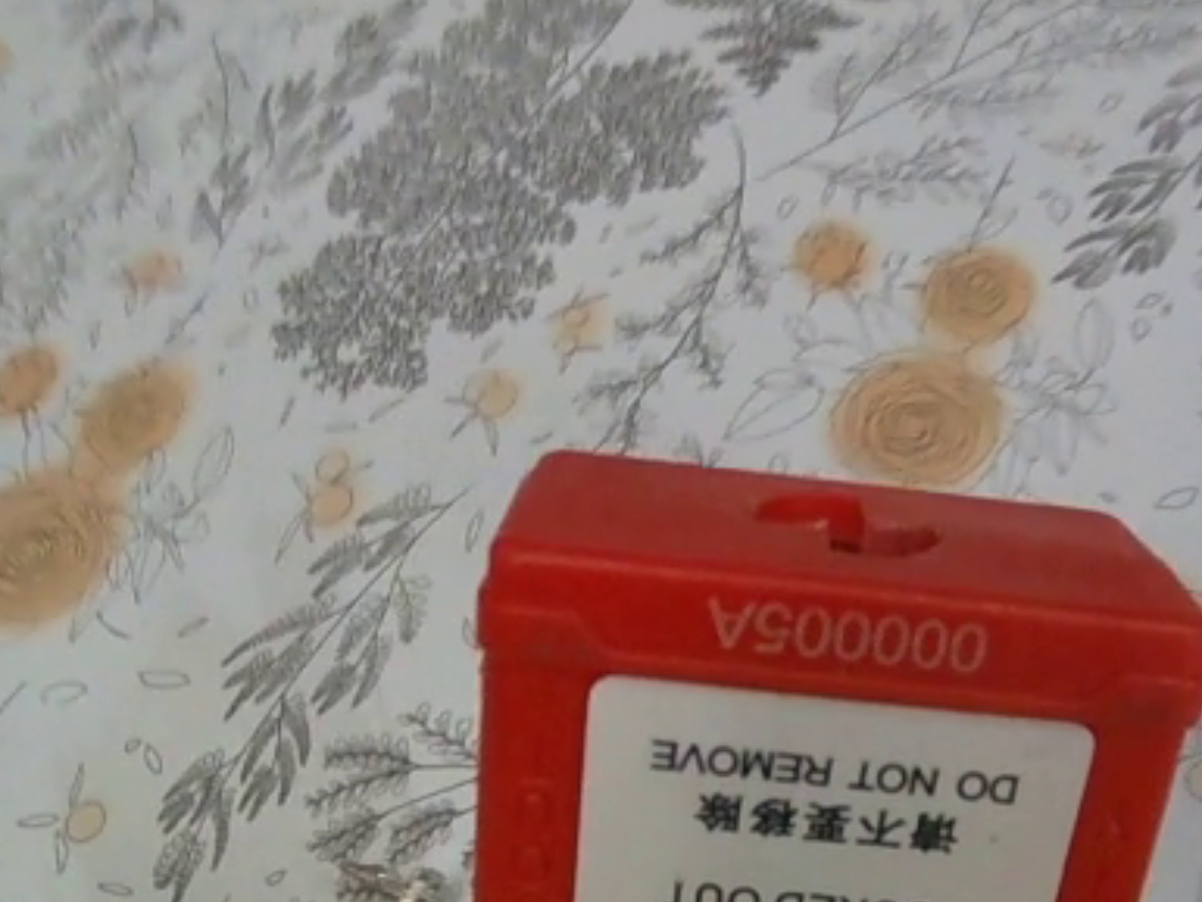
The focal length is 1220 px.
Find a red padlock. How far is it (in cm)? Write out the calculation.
Position in the image: (835, 741)
Edges: (478, 823), (1139, 897)
Size in the image = √((1139 − 478)² + (897 − 823)²) = 665 px
Actual size ≈ 3.6 cm
Depth = focal length × actual size ÷ size in the image = 1220 × 3.6 ÷ 665 = 6.6 cm
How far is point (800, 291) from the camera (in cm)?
30.9
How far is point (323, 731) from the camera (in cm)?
26.9
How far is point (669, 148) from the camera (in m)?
0.34
